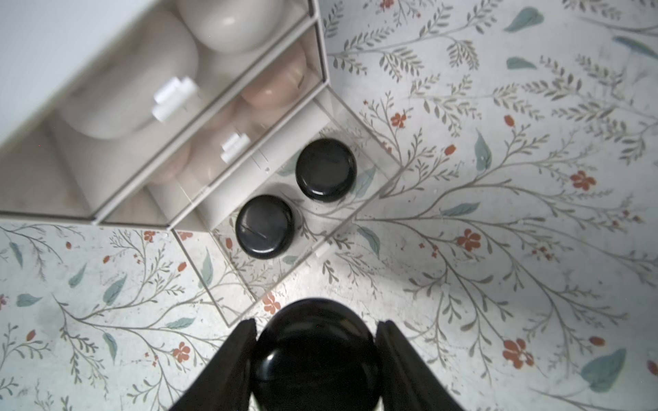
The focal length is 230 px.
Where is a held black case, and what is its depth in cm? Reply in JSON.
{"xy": [316, 355], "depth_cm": 8.2}
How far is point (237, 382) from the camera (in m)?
0.073
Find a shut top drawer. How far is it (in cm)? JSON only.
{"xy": [170, 98], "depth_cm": 9.0}
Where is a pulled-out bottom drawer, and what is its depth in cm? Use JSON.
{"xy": [370, 170], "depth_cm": 19.8}
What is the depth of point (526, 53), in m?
0.193
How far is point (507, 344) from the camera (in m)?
0.162
